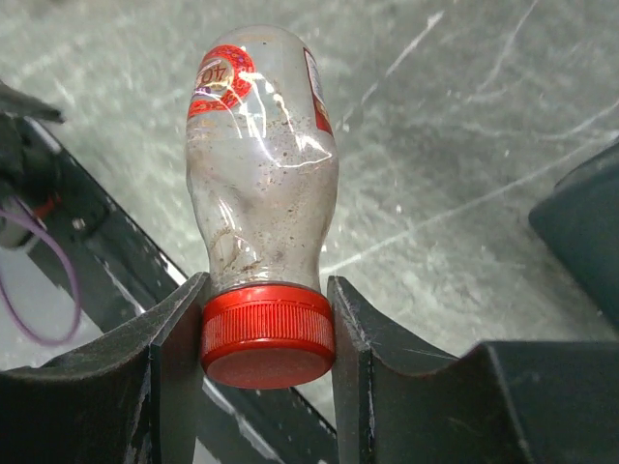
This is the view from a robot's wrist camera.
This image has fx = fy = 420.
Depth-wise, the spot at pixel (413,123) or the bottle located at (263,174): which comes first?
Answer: the bottle located at (263,174)
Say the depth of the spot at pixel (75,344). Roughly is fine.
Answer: 19 inches
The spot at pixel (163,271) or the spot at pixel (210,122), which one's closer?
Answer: the spot at pixel (210,122)
